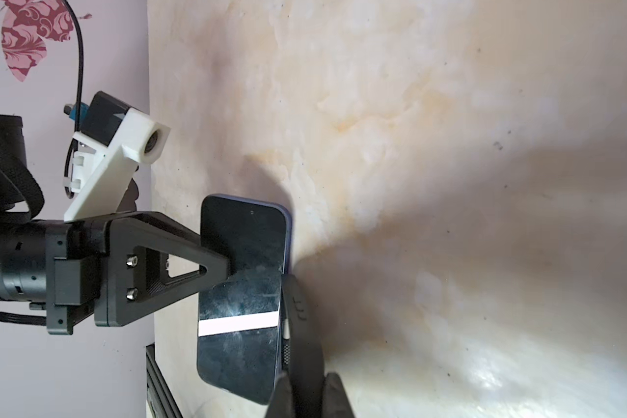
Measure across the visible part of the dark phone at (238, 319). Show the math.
Physical span ≈ 14.3 cm
Edge pixels: (233, 392), (247, 199)
Span in pixels = sqrt((247 - 233)^2 + (392 - 199)^2) = 194 px
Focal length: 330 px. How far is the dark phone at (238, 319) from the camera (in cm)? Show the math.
Depth = focal length * physical span / span in pixels = 330 * 14.3 / 194 = 24.3 cm
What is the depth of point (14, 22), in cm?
48.7
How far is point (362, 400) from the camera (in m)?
0.182
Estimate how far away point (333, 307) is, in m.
0.198
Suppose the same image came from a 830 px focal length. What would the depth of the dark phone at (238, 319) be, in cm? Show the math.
Depth = focal length * physical span / span in pixels = 830 * 14.3 / 194 = 61.2 cm
